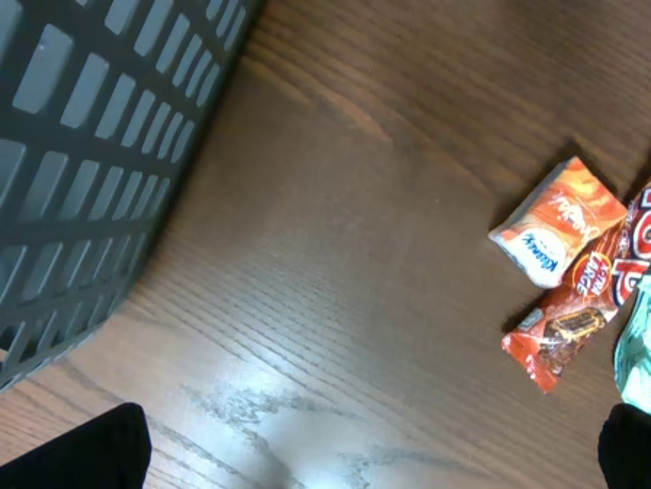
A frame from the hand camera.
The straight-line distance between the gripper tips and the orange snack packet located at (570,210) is 24.8 centimeters.
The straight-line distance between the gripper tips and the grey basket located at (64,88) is 14.4 centimeters.
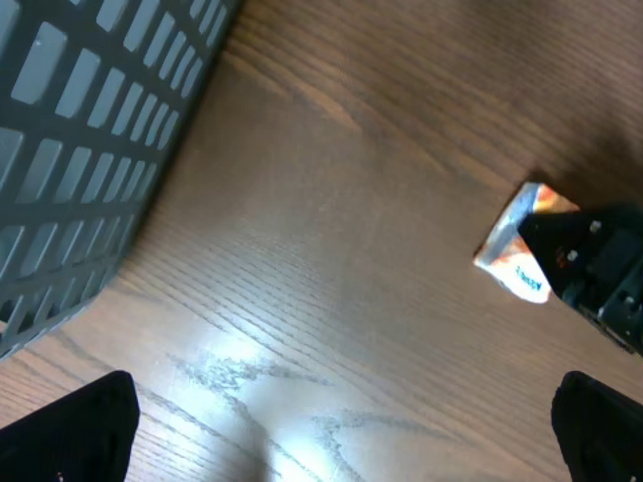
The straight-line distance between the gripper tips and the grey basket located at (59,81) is 14.4 centimeters.
